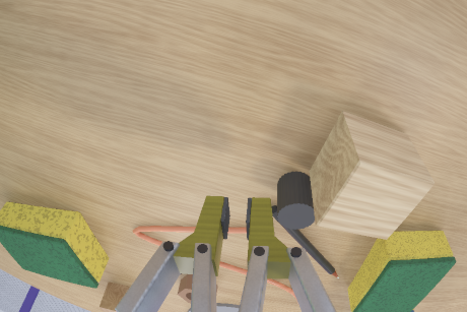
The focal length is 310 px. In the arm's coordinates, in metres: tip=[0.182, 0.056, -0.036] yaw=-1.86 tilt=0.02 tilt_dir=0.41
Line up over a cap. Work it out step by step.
Cap: at (294, 200)
Spot straight below the gripper: (245, 160)
Offset right in the image: about 0.029 m
Offset up in the image: about -0.008 m
Image right, in the arm's axes = (cos(yaw), sin(yaw)) = (cos(-1.86), sin(-1.86)) = (-0.285, -0.958)
Image up, in the arm's axes = (-sin(yaw), cos(yaw)) = (0.958, -0.285)
Move = offset right * image right + offset up * image up = 0.029 * (-0.285, -0.958) + (-0.008) * (0.958, -0.285) = (-0.016, -0.026) m
New position = tip + move = (0.182, 0.056) + (-0.016, -0.026) = (0.166, 0.030) m
Length of the move = sqrt((-0.016)^2 + (-0.026)^2) = 0.031 m
Already lined up (within 0.02 m)? 0.031 >= 0.02, so no
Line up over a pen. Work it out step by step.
Pen: at (308, 246)
Spot straight below the gripper: (245, 160)
Offset right in the image: about 0.045 m
Offset up in the image: about -0.076 m
Image right, in the arm's axes = (cos(yaw), sin(yaw)) = (cos(-1.86), sin(-1.86)) = (-0.285, -0.958)
Image up, in the arm's axes = (-sin(yaw), cos(yaw)) = (0.958, -0.285)
Move = offset right * image right + offset up * image up = 0.045 * (-0.285, -0.958) + (-0.076) * (0.958, -0.285) = (-0.086, -0.021) m
New position = tip + move = (0.182, 0.056) + (-0.086, -0.021) = (0.096, 0.035) m
Length of the move = sqrt((-0.086)^2 + (-0.021)^2) = 0.089 m
Already lined up (within 0.02 m)? 0.089 >= 0.02, so no
